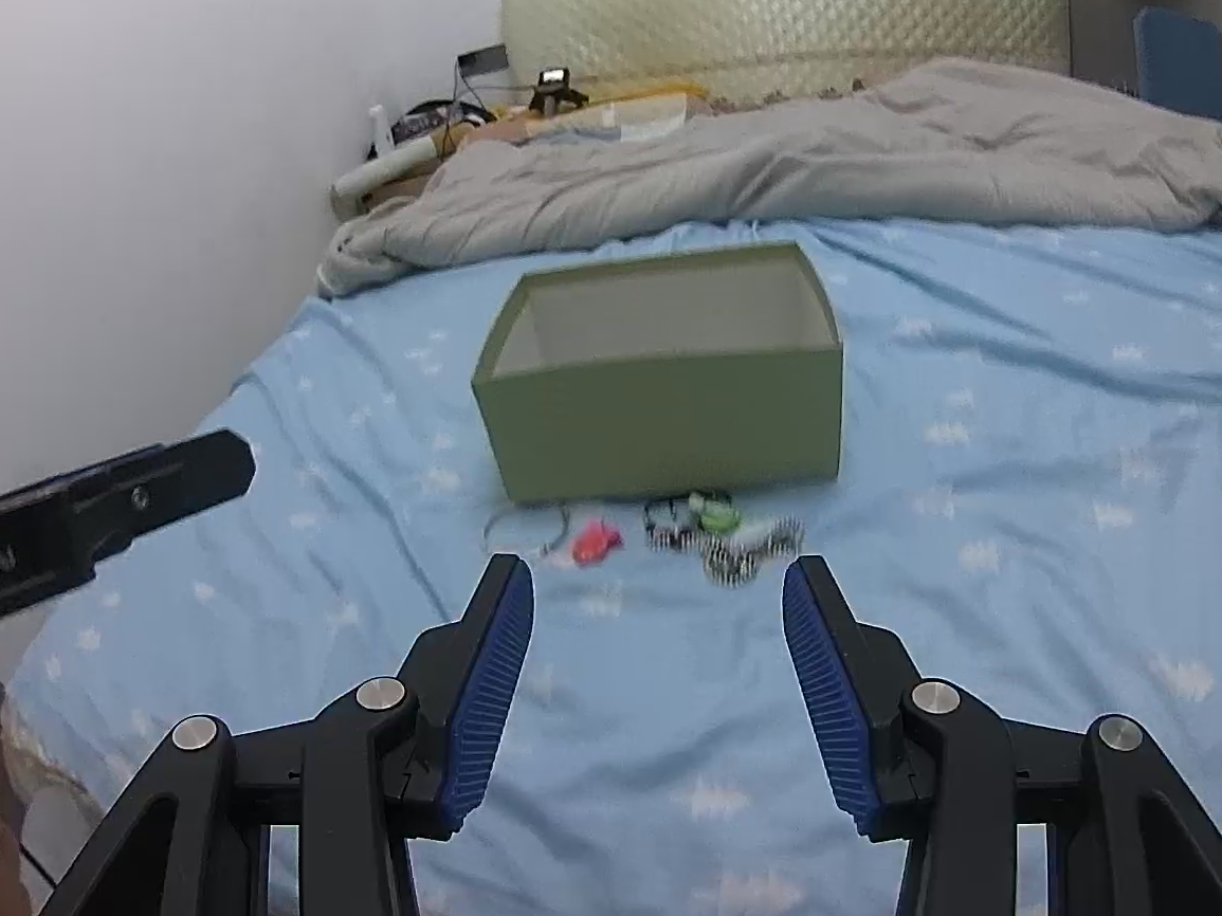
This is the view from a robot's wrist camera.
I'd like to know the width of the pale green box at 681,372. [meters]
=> 0.231 meters
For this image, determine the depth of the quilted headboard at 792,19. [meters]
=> 1.593 meters
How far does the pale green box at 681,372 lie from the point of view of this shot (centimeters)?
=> 39.7 centimeters
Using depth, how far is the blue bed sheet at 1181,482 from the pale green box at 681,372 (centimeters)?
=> 37.4 centimeters
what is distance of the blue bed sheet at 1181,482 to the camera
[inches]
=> 13.8 inches
